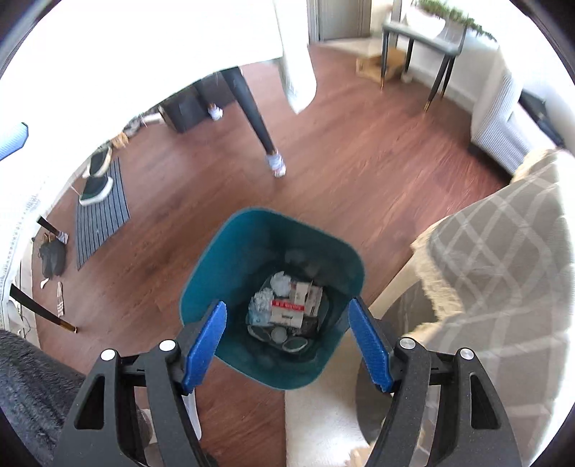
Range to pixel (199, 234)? 26.1in
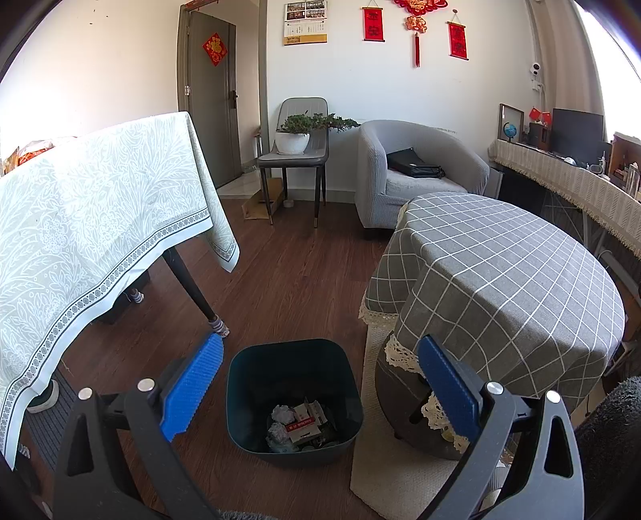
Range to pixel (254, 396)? 19.8in
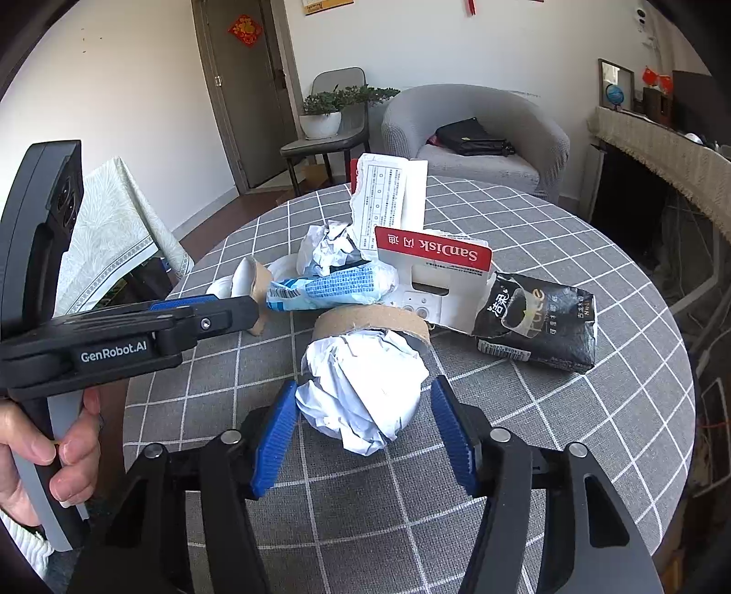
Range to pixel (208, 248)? 59.9in
